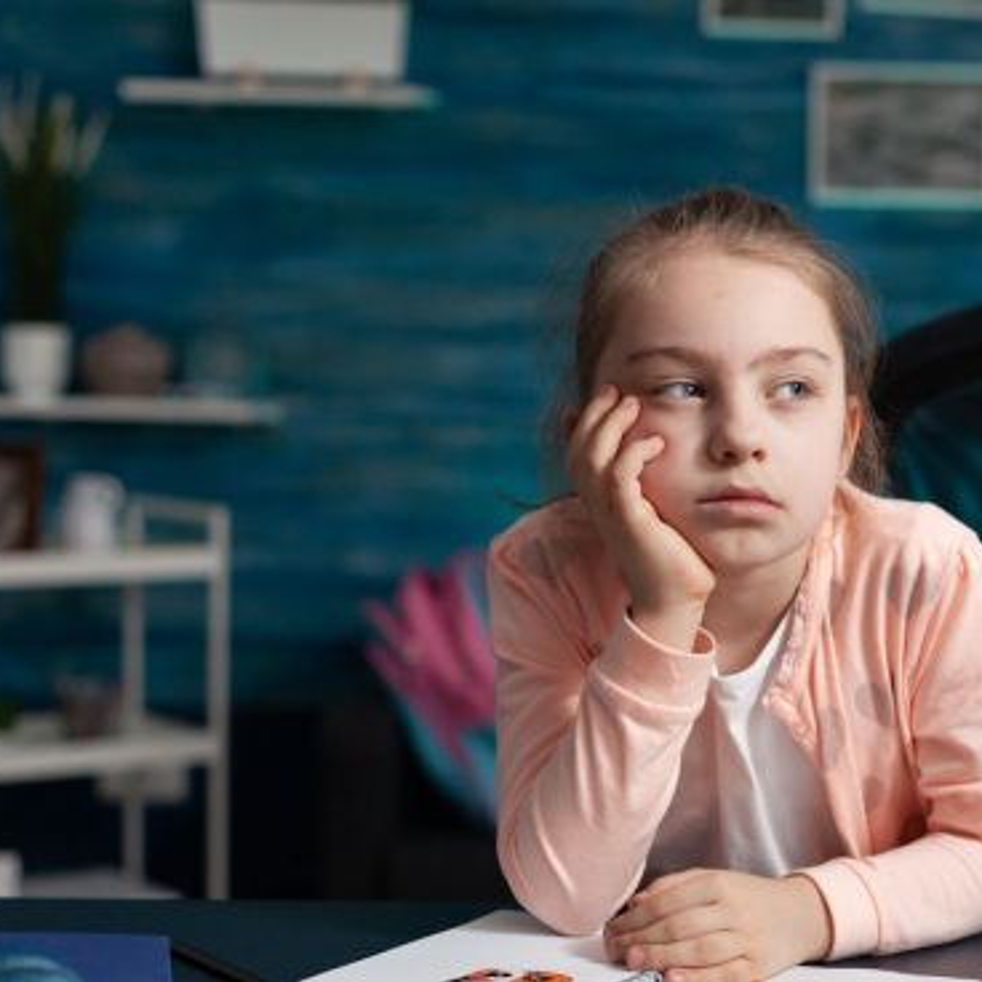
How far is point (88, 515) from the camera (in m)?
3.668
